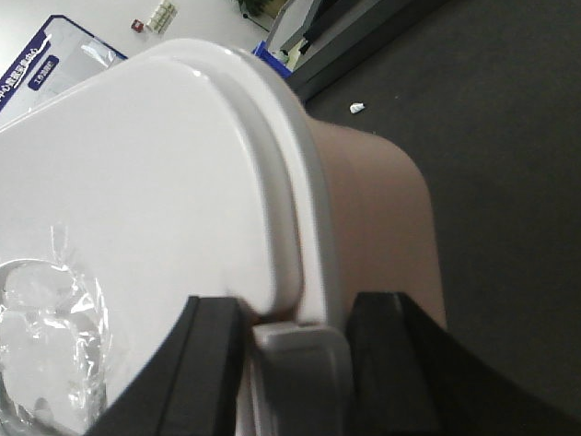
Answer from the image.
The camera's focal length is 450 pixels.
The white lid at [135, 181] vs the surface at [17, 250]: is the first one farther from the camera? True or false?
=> false
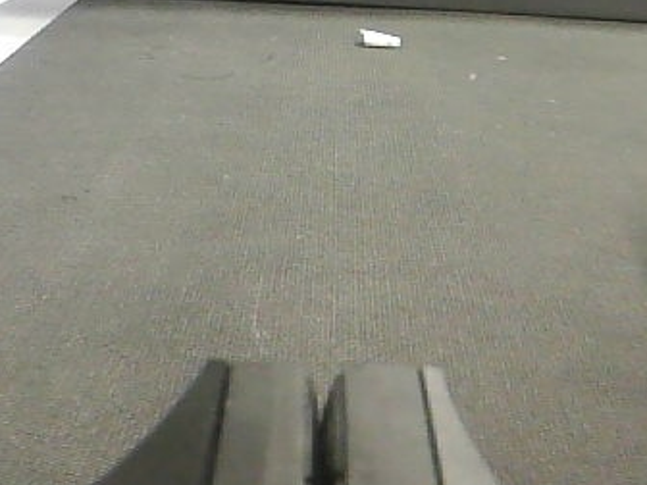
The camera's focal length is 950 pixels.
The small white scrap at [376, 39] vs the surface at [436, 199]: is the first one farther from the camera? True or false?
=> true
